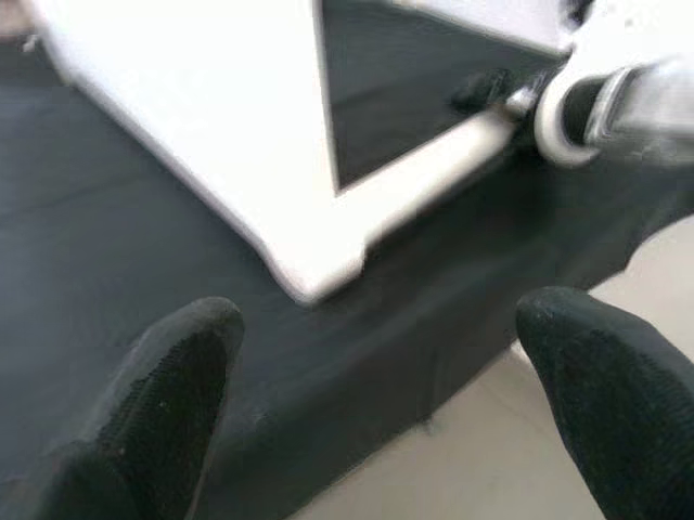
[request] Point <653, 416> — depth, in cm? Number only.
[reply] 6
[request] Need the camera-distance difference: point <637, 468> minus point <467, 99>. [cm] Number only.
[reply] -42
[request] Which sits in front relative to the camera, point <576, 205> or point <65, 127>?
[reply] point <576, 205>
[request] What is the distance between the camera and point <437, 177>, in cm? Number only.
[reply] 33
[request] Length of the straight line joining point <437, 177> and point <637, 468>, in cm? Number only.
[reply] 29
